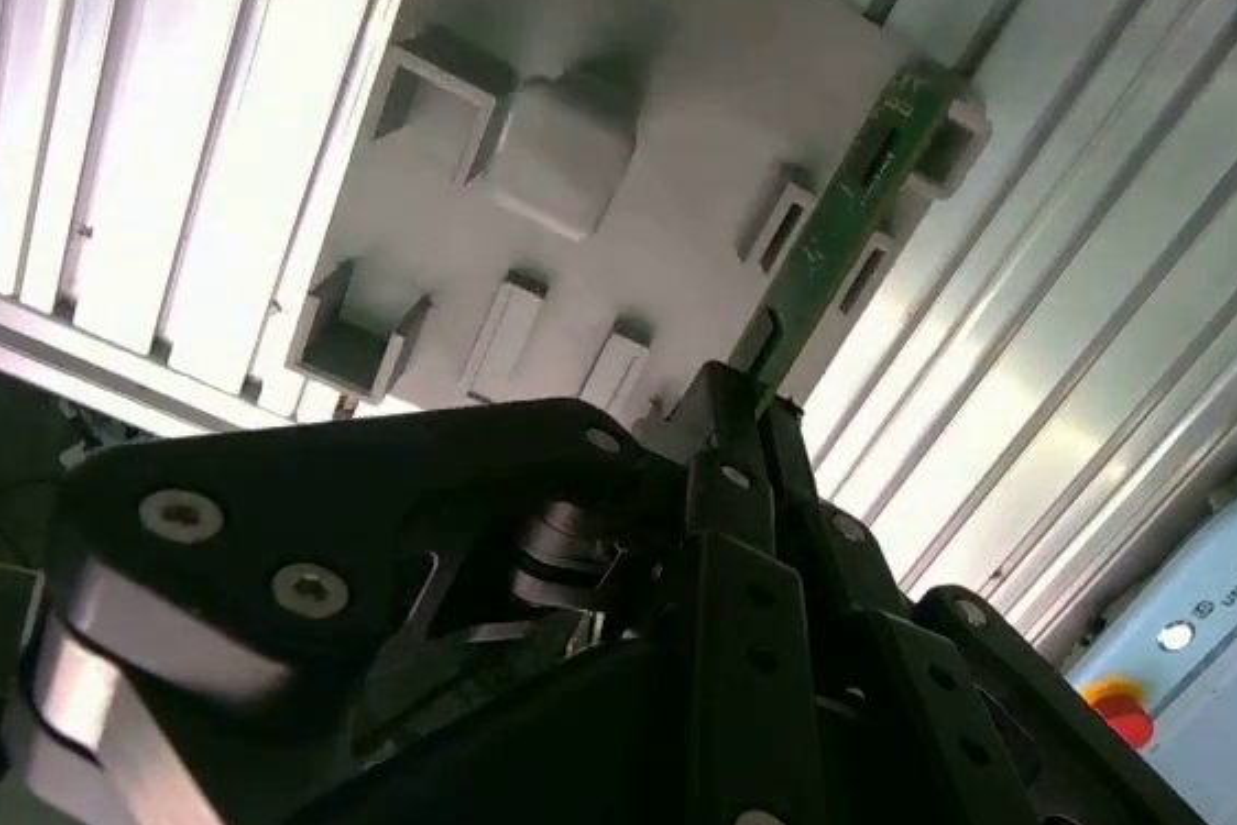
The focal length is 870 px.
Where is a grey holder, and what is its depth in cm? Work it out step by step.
Location: (340, 353)
Edge pixels: (304, 307), (408, 353)
Apparent span = sqrt((408 - 304)^2 + (353 - 307)^2) = 114 px
Physical span: about 4.1 cm
Distance from the camera = focal length * physical span / apparent span = 870 * 4.1 / 114 = 31.3 cm
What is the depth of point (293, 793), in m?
0.066
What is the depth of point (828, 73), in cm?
31.7
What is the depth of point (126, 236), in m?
0.348
